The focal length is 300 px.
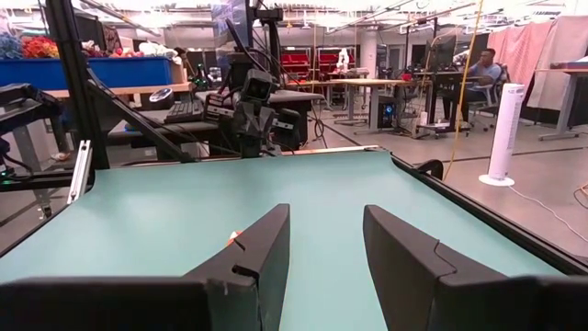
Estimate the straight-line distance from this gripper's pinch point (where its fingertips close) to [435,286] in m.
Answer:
0.054

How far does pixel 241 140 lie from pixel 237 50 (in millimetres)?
252

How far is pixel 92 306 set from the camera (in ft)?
0.114

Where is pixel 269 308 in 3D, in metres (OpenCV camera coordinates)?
(-0.006, 0.034, 0.072)

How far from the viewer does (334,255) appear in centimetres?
43.3

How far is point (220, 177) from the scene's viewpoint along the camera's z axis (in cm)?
69.3

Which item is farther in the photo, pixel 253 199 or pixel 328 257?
pixel 253 199

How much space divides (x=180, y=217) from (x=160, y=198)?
0.098 m

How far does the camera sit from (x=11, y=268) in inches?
15.28

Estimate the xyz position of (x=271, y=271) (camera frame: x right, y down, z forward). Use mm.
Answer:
(-6, 25, 72)

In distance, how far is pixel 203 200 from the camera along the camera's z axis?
0.582m

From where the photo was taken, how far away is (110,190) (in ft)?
2.029

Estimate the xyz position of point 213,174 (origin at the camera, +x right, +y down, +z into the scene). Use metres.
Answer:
(-0.197, 0.018, 0.710)

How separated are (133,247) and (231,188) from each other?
237mm

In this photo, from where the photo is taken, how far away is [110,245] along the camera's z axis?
442mm

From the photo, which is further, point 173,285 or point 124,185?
point 124,185

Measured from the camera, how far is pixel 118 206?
1.822ft

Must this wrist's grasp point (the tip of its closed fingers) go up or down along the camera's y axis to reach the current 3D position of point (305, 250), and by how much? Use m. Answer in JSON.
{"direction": "down", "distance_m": 0.106}

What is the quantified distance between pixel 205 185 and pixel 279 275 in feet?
1.972

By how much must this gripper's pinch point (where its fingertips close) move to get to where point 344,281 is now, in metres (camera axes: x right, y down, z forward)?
(0.052, 0.129, 0.273)

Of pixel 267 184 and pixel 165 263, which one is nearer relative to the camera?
pixel 165 263

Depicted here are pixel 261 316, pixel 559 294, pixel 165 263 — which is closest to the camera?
pixel 559 294

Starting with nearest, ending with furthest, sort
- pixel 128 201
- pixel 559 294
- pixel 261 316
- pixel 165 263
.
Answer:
1. pixel 559 294
2. pixel 261 316
3. pixel 165 263
4. pixel 128 201

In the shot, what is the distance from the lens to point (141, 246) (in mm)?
442

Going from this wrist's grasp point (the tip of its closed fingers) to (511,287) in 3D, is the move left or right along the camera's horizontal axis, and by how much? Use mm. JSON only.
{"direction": "right", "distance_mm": 19}

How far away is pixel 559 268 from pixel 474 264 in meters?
0.460

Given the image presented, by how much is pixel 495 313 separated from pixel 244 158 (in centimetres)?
79.8
